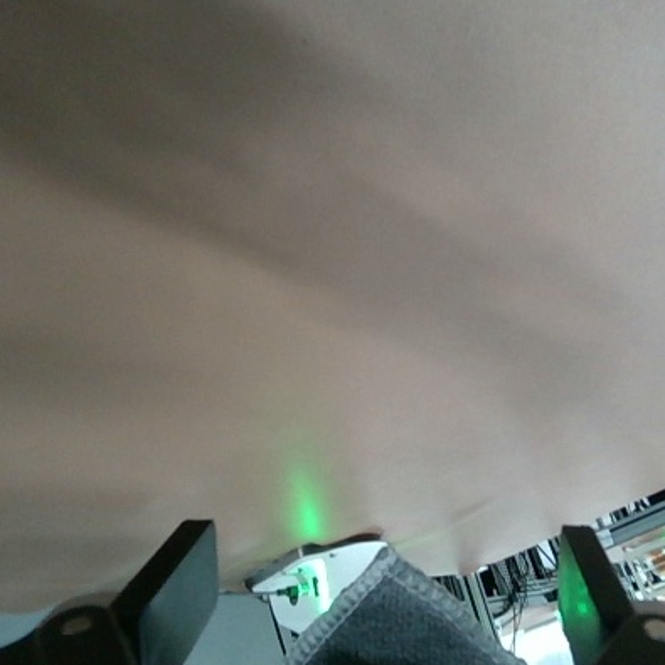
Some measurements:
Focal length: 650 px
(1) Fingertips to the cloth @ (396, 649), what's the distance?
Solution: About 20 millimeters
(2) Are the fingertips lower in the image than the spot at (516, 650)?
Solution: No
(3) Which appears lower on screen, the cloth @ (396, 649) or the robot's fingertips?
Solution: The cloth @ (396, 649)
